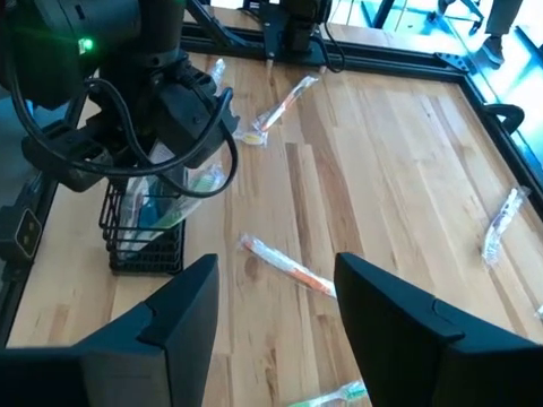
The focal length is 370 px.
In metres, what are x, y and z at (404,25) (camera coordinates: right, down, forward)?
(0.995, -1.340, 2.796)

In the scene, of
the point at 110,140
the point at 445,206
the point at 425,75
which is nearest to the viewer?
the point at 110,140

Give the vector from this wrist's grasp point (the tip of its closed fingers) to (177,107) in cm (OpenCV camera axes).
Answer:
(-7.3, -8.9, 15.6)

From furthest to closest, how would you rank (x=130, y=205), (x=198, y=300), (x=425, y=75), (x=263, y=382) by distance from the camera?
(x=425, y=75) → (x=263, y=382) → (x=130, y=205) → (x=198, y=300)

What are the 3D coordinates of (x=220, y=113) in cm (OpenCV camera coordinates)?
(-3.9, -6.7, 27.2)

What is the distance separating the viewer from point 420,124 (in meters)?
0.688

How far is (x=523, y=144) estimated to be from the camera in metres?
0.690

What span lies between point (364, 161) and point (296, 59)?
0.252 meters

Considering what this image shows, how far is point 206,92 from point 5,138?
5.358 feet

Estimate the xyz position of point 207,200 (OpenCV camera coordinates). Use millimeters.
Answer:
(-87, -4, 492)

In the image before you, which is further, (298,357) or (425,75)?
(425,75)

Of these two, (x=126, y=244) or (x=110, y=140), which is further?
(x=126, y=244)

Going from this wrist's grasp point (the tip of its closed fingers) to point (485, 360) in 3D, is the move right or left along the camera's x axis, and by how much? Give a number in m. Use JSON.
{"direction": "right", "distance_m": 0.025}

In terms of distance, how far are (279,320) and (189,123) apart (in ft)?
0.828

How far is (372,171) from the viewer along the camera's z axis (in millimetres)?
590

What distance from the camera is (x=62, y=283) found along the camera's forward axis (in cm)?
38.7

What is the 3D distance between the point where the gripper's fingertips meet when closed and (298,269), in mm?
348

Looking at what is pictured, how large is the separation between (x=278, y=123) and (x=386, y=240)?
0.254 m

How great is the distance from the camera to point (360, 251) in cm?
49.5

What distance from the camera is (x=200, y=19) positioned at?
2.087 ft

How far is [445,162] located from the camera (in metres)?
0.639

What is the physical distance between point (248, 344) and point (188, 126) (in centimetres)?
24.7

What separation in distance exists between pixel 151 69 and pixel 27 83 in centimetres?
9.0

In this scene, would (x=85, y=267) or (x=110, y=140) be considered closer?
(x=110, y=140)

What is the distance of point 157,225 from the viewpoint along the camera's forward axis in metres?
0.355

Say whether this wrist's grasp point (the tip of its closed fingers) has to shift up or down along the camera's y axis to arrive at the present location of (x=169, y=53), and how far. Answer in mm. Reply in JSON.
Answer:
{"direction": "up", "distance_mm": 125}

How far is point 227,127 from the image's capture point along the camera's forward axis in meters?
0.283
